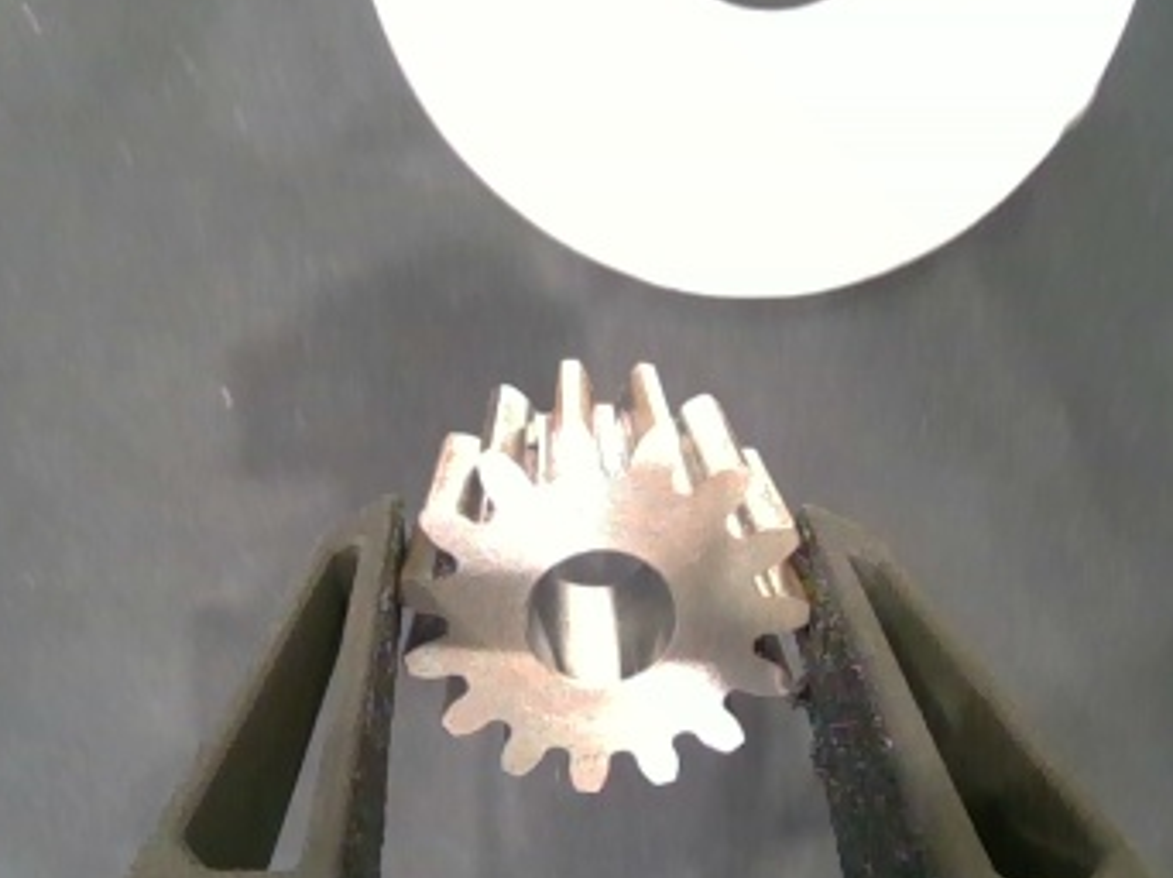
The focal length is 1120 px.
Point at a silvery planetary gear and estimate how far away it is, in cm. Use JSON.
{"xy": [598, 619], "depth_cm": 12.5}
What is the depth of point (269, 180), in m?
0.189
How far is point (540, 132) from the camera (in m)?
0.187
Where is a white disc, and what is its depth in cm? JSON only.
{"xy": [739, 132], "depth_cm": 19.2}
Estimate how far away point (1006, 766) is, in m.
0.088
